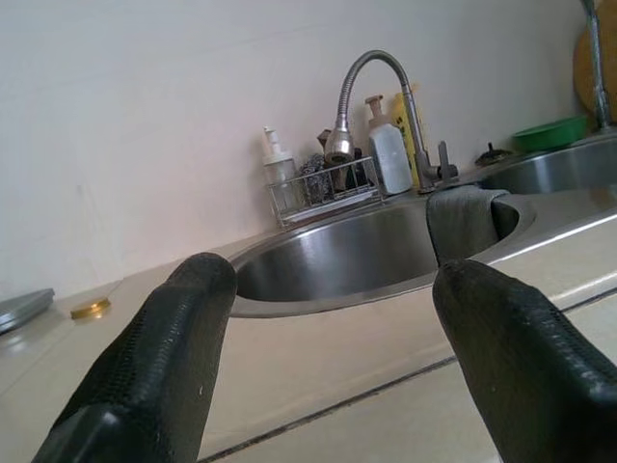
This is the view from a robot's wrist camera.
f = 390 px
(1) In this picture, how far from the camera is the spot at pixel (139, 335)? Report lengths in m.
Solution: 0.062
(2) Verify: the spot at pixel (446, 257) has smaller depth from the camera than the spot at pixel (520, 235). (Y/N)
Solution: N.
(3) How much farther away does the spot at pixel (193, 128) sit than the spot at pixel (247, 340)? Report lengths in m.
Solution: 0.418
